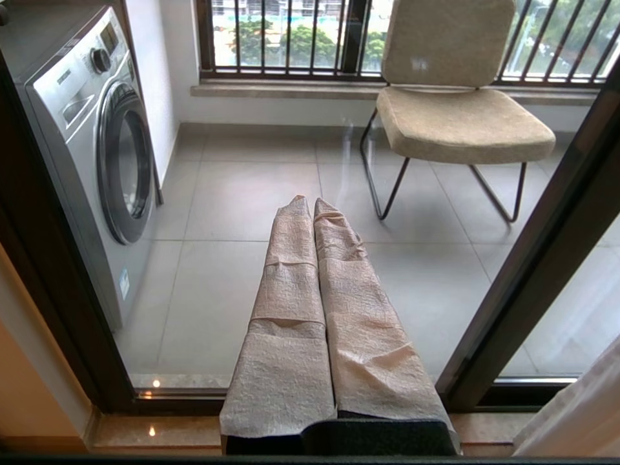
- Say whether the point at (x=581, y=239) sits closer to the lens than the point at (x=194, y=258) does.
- yes
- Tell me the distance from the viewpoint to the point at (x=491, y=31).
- roughly 5.5 feet
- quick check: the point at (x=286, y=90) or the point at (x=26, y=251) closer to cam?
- the point at (x=26, y=251)
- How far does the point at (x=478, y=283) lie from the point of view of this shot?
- roughly 5.0 feet
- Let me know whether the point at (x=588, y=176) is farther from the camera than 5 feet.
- no
